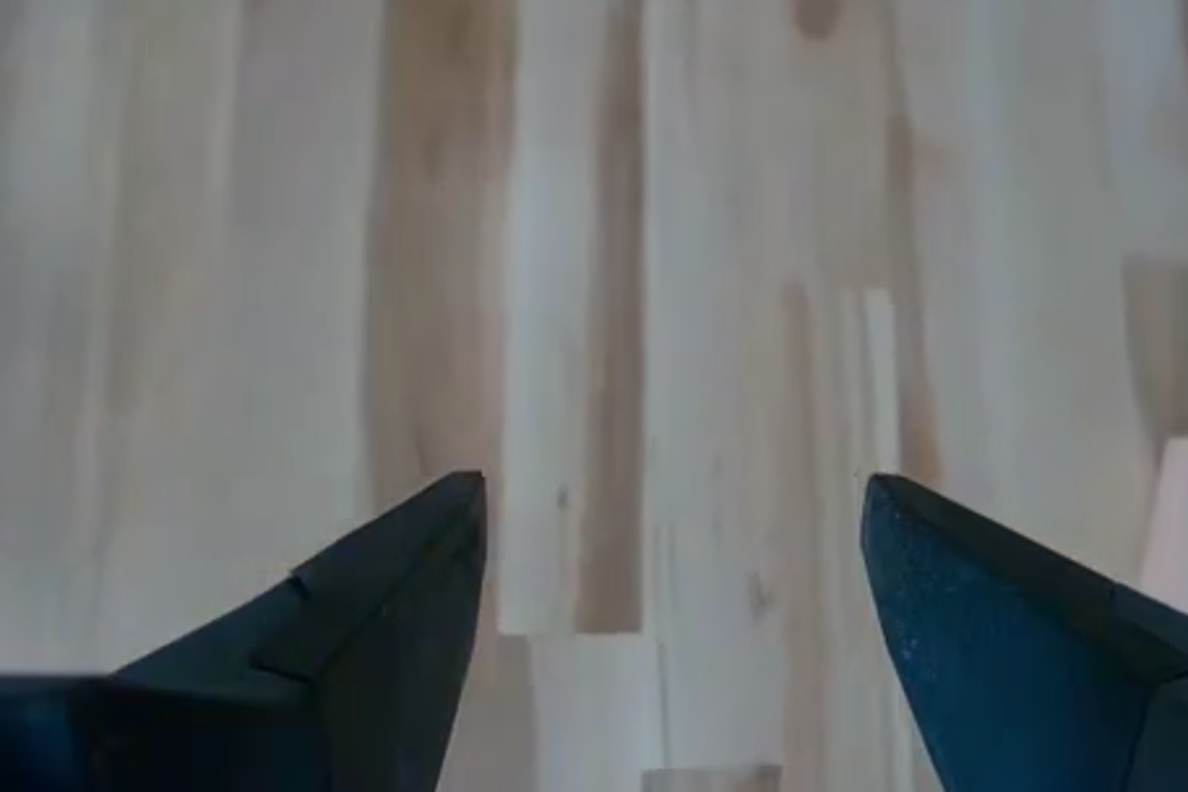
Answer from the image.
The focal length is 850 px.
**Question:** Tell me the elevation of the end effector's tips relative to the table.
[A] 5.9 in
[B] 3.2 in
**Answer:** [A]

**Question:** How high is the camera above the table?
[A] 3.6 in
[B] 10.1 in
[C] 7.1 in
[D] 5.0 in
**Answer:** [B]

